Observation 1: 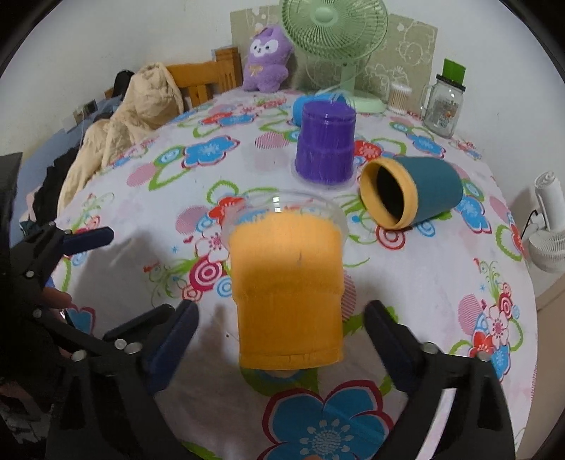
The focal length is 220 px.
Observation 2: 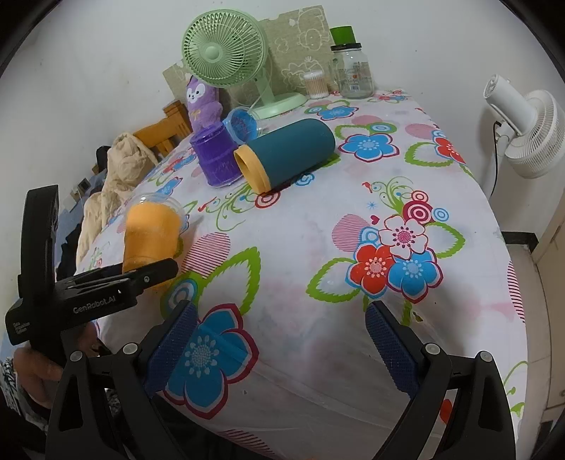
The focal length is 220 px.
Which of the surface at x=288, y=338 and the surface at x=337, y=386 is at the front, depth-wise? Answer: surface at x=337, y=386
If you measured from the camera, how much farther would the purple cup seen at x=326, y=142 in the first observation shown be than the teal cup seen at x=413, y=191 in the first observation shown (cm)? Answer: 4.1
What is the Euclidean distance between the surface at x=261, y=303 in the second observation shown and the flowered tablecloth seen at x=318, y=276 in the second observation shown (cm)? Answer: 4.7
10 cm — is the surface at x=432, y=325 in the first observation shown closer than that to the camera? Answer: No.
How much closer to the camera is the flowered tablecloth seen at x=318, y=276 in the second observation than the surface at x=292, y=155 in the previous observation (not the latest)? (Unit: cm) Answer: 10.9
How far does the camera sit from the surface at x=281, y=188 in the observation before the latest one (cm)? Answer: 22.4
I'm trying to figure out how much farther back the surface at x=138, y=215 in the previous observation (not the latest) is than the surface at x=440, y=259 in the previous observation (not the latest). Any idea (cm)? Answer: 5.0
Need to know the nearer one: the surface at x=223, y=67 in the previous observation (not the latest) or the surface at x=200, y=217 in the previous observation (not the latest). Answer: surface at x=200, y=217 in the previous observation (not the latest)
